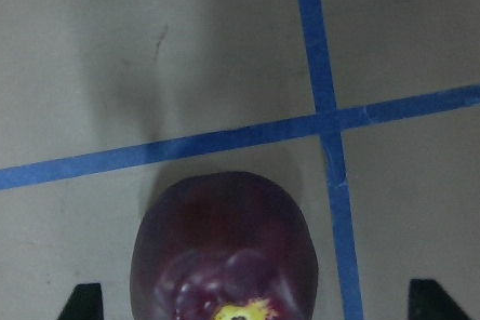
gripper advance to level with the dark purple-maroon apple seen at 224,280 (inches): 0.3
